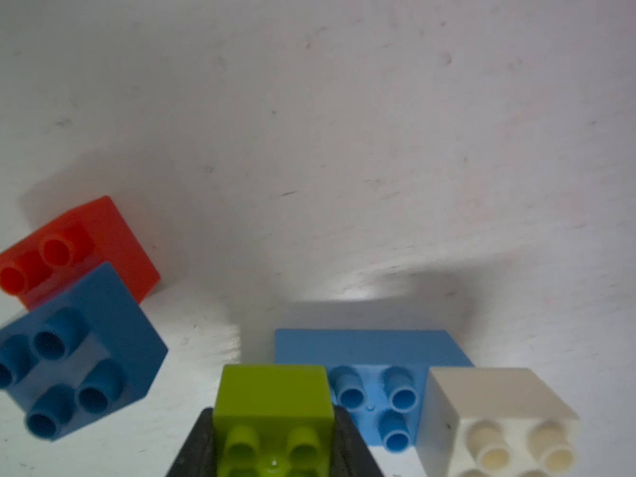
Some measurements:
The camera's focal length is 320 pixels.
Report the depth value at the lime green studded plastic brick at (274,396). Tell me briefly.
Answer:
I'd estimate 8.4 cm.
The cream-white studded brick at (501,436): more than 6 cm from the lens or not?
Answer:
Yes.
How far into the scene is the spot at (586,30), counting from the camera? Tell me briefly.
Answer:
About 8.4 cm.
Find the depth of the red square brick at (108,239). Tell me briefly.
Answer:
About 8.2 cm.
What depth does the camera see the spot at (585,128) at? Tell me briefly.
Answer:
About 9.1 cm.
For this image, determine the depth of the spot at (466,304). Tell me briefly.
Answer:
Estimated at 10.5 cm.
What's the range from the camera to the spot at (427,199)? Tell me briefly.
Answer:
Depth: 9.4 cm.
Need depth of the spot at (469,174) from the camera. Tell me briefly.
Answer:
It's roughly 9.2 cm from the lens.
